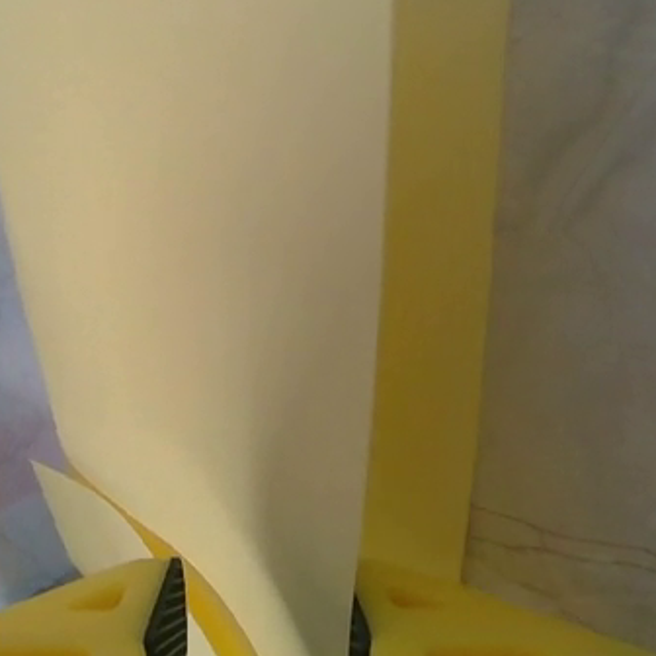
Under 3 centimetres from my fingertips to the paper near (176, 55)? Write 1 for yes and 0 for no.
0
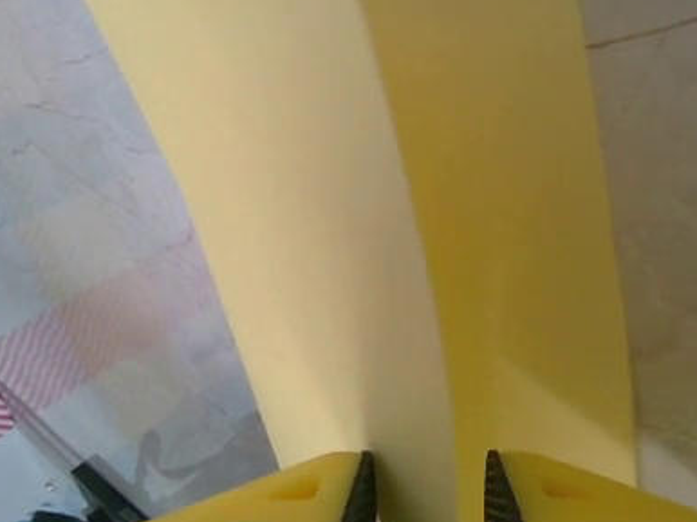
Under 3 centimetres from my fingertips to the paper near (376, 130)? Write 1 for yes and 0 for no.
0
